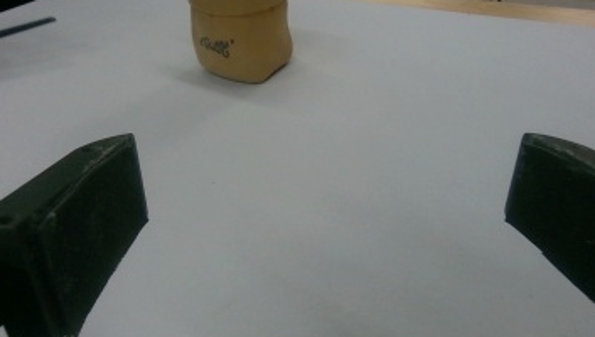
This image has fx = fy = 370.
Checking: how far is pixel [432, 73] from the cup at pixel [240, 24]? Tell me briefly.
Roughly 6.1 in.
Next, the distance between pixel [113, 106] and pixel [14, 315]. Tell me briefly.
~10.8 in
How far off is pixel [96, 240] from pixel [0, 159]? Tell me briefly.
The distance is about 10.3 in.
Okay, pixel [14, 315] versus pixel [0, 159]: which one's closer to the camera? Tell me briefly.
The nearer one is pixel [14, 315].
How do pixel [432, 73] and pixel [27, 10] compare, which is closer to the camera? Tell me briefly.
Should be pixel [432, 73].
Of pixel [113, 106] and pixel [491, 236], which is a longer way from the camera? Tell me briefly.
The more distant is pixel [113, 106].
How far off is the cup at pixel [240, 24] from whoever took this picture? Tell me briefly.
It's 10.6 in away.
